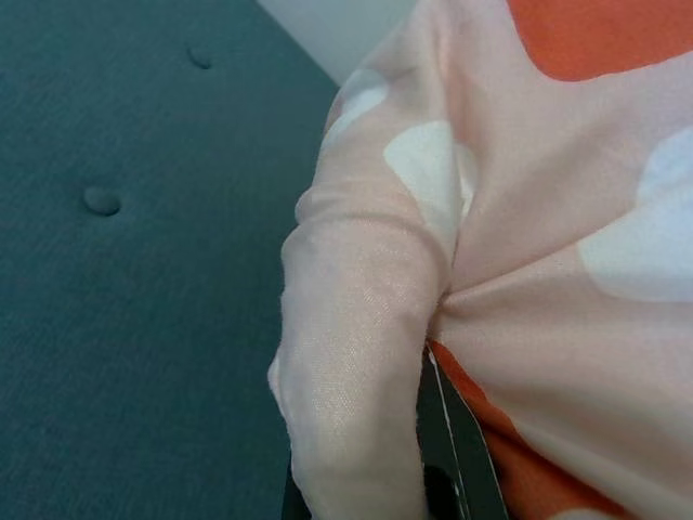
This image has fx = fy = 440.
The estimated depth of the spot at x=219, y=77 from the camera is 39.9 centimeters.
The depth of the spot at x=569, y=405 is 7.5 centimeters.
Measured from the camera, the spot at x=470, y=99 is 11.9 centimeters away.
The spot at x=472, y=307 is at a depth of 9.7 centimeters.
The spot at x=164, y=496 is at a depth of 21.9 centimeters.
